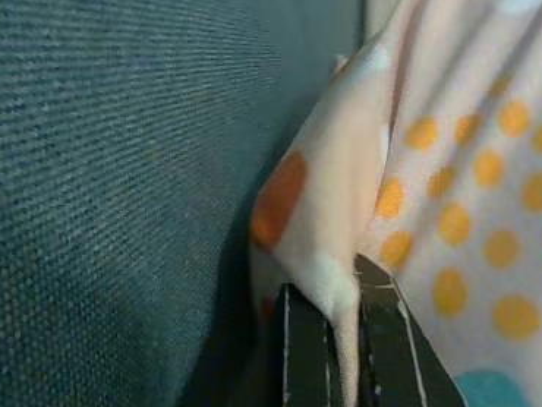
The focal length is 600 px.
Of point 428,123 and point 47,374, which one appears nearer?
point 47,374

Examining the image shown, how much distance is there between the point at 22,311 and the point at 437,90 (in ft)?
0.303

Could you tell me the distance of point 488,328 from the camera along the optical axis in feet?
0.309

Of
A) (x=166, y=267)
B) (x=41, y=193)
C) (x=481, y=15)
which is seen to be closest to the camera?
(x=41, y=193)

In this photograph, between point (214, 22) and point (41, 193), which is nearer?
point (41, 193)

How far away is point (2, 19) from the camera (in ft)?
0.246

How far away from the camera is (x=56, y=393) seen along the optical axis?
7.8cm

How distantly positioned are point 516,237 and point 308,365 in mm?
46

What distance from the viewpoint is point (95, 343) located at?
0.085m

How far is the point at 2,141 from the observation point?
6.9 cm

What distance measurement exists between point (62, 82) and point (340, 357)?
2.08 inches

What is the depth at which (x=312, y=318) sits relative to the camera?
0.083 metres

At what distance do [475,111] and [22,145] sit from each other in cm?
8.7

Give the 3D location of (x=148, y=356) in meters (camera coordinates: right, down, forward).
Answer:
(-0.020, 0.025, 0.097)

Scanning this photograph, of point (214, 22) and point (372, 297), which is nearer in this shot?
point (372, 297)

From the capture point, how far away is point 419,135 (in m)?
0.120

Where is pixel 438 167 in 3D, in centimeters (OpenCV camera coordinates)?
(3.3, -0.7, 11.6)

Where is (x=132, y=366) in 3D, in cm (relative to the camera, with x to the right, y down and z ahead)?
(-2.1, 2.5, 9.3)

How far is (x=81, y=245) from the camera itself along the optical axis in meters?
0.082

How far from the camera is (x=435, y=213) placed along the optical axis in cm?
11.1

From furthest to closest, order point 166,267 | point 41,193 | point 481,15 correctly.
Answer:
point 481,15 → point 166,267 → point 41,193

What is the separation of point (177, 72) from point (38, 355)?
5.6 cm
